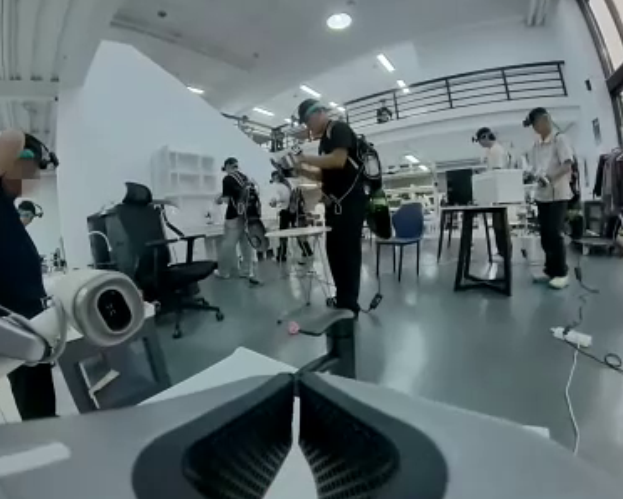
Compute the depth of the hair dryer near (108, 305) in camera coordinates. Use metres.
Depth: 0.19 meters.
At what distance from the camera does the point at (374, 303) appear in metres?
That's 1.88 meters.
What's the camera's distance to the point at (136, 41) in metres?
The point at (136, 41) sits about 4.55 meters away.
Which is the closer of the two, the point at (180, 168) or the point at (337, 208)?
The closer one is the point at (337, 208).
